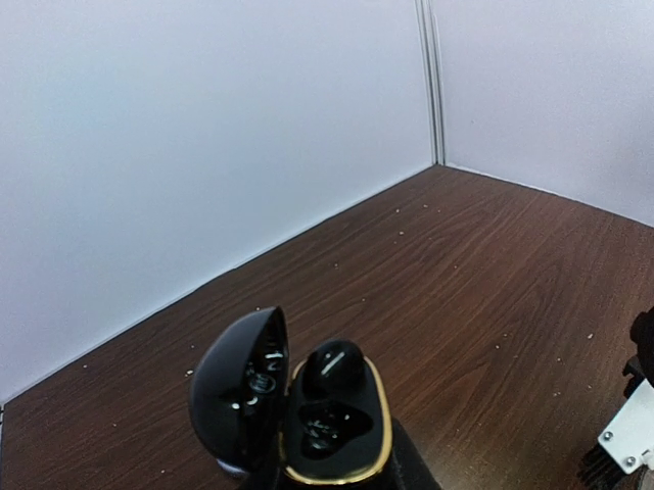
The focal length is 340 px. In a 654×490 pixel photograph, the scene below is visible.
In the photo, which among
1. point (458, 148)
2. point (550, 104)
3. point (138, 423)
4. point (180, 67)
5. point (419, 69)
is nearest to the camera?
point (138, 423)

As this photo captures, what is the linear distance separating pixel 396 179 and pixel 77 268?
0.72 metres

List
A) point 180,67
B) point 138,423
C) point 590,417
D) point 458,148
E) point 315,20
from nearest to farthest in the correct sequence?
point 590,417, point 138,423, point 180,67, point 315,20, point 458,148

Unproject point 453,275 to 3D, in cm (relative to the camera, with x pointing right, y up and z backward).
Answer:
(17.1, -2.9, -47.9)

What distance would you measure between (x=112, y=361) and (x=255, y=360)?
508 mm

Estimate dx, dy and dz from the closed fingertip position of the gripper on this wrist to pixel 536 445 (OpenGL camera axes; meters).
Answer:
(0.186, -0.124, -0.155)

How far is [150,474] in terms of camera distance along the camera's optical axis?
0.926 feet

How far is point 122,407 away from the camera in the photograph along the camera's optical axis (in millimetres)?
362

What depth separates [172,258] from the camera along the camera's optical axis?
0.54 meters

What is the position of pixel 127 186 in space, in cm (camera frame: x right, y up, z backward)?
(-32.4, 10.7, -46.1)

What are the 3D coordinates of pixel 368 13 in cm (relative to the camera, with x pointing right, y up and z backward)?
(7.0, 51.7, -61.0)

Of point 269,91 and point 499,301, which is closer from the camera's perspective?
point 499,301

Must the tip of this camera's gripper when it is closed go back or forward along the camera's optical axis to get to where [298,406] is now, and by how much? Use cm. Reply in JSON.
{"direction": "back", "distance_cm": 1.9}

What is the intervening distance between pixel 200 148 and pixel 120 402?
0.41m

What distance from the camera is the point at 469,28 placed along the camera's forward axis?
2.103 feet

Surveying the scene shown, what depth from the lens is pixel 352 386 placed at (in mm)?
80

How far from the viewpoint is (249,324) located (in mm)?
85

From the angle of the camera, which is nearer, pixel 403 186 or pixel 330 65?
pixel 330 65

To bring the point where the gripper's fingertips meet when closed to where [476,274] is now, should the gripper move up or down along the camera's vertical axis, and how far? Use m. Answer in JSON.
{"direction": "up", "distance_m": 0.025}

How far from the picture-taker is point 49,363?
435mm

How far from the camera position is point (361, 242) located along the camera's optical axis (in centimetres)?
59.8

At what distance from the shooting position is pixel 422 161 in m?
0.87

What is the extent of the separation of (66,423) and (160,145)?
0.44m

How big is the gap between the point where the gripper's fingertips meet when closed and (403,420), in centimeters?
25.0

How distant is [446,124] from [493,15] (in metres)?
0.32

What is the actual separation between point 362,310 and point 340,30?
544mm

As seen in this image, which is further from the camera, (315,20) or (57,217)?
(315,20)
